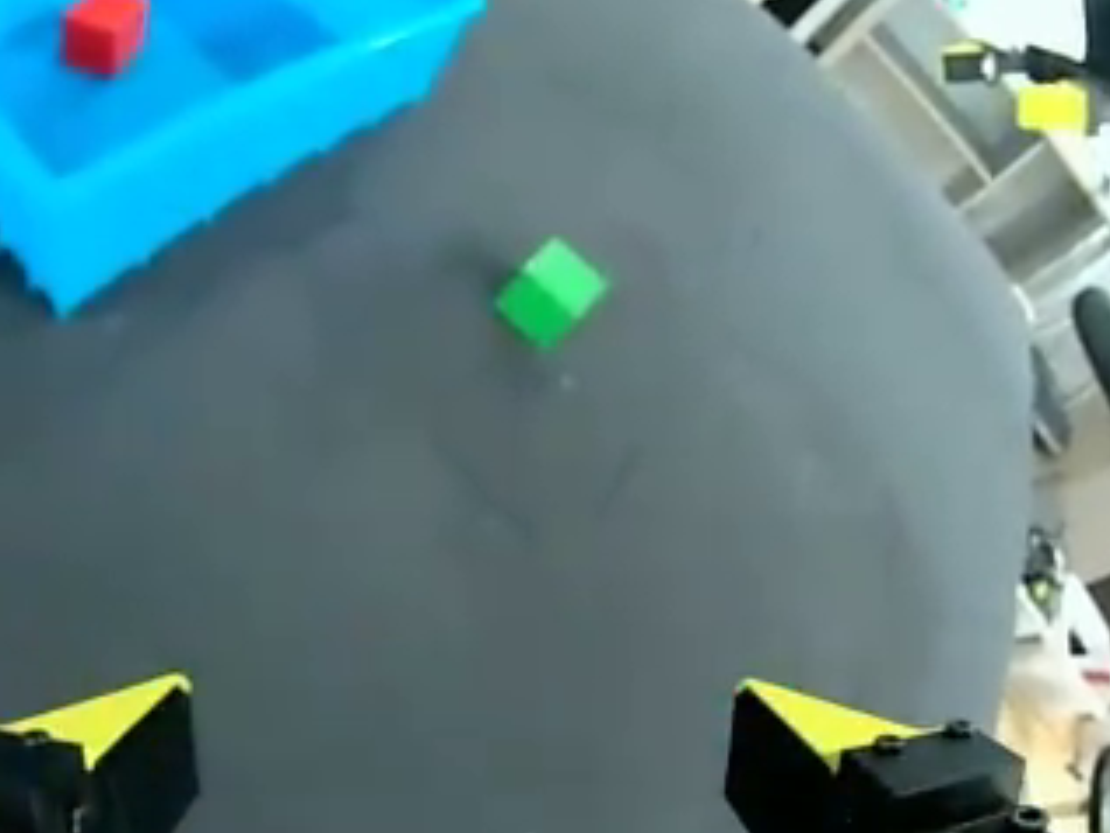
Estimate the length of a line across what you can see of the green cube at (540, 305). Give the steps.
True size ≈ 4.2 cm
Endpoints: (516, 330), (585, 261)
Size in pixels = √((585 - 516)² + (330 - 261)²) = 98 px
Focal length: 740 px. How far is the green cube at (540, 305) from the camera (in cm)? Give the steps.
Distance from the camera = focal length · true size / size in pixels = 740 · 4.2 / 98 = 31.7 cm
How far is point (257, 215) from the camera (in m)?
0.286
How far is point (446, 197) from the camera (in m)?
0.334
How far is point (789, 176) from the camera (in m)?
0.503
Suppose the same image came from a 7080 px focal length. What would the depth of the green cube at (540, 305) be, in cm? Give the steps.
Distance from the camera = focal length · true size / size in pixels = 7080 · 4.2 / 98 = 303.4 cm
